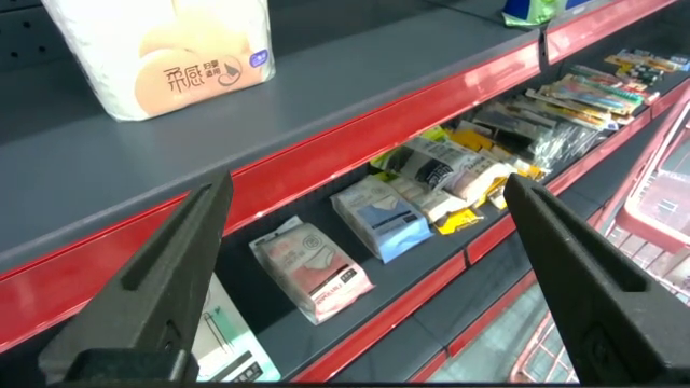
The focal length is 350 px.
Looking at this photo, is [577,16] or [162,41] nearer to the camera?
[162,41]

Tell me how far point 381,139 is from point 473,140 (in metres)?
0.629

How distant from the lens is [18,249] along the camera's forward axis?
0.212 metres

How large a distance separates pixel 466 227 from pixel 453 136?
26.2 cm

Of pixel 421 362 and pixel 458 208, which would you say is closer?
pixel 458 208

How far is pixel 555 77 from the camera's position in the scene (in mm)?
1152

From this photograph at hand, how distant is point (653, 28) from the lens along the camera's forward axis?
56.03 inches

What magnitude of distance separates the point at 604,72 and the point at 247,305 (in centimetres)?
131.2

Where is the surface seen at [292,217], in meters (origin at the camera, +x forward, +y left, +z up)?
(0.741, 0.111, -0.038)

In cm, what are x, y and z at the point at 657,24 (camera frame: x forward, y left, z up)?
(142.8, -122.9, 69.2)

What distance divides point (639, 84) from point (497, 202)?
0.800 metres

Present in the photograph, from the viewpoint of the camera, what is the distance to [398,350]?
95.1 centimetres

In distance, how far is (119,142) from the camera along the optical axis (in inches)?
11.22

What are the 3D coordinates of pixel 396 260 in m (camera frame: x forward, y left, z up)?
(0.683, -0.095, -0.117)

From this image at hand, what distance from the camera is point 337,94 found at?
1.042ft

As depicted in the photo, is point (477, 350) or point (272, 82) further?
point (477, 350)

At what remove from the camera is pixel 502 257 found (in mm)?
1133

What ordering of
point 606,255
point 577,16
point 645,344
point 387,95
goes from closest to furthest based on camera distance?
point 645,344 → point 606,255 → point 387,95 → point 577,16

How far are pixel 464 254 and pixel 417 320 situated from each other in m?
0.376

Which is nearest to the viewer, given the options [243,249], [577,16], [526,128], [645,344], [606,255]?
[645,344]

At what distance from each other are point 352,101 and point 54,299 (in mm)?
251

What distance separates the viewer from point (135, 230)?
23.6cm

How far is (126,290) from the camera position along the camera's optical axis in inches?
3.30
